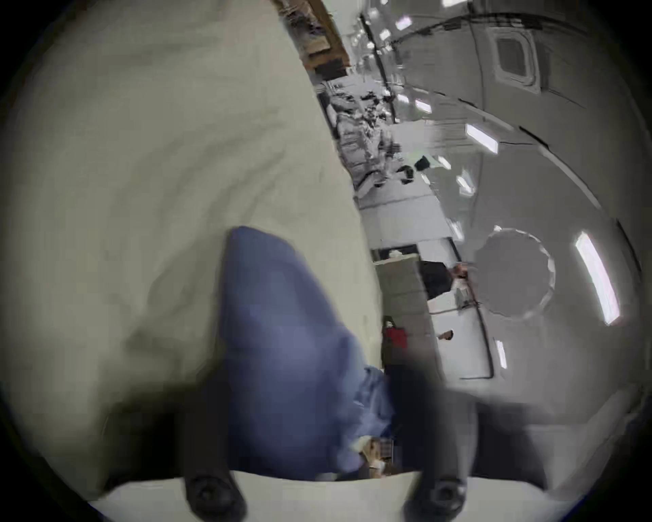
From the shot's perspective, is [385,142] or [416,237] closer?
[385,142]

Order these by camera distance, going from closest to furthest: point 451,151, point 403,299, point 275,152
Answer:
point 275,152 → point 403,299 → point 451,151

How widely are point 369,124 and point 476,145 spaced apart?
440.1 centimetres

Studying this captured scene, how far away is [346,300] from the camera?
35.8 centimetres

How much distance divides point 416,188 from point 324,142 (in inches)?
139.76

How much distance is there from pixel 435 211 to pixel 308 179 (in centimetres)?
347.5

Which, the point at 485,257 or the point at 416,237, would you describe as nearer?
the point at 485,257

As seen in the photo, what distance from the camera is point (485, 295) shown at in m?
1.295

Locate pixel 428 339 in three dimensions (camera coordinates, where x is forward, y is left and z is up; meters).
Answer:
(1.039, -0.638, -0.488)

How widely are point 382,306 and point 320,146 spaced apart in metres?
1.119

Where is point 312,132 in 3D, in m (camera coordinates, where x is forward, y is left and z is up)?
(0.401, 0.033, 0.313)

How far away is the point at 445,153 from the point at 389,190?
3.433 metres

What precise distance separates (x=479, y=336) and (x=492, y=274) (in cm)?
616.2

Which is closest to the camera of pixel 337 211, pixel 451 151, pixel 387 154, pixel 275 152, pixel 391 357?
pixel 275 152

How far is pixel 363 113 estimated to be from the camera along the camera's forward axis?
2.777 meters

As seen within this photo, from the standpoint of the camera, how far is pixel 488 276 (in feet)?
4.252

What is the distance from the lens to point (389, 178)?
2325mm

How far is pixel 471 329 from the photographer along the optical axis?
5.402 m

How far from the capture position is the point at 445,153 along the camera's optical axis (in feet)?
15.581

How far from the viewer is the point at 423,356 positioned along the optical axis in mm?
983

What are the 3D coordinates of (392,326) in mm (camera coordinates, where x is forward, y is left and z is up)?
(1102, -406, -400)

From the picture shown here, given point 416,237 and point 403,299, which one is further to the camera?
point 416,237

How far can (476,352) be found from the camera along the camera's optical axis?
193.79 inches
